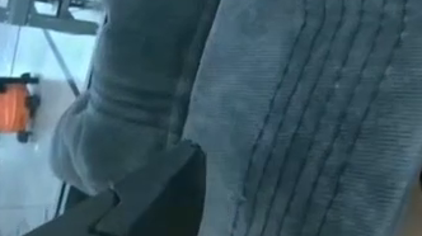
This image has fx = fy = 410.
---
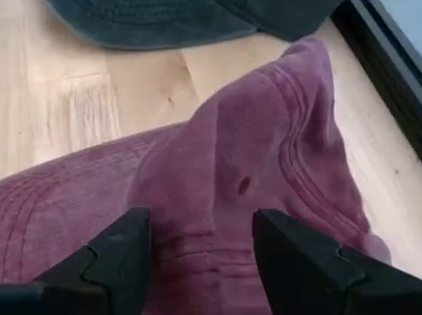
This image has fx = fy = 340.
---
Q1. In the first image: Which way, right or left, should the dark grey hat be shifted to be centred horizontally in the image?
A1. Left.

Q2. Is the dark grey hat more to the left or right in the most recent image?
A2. Left.

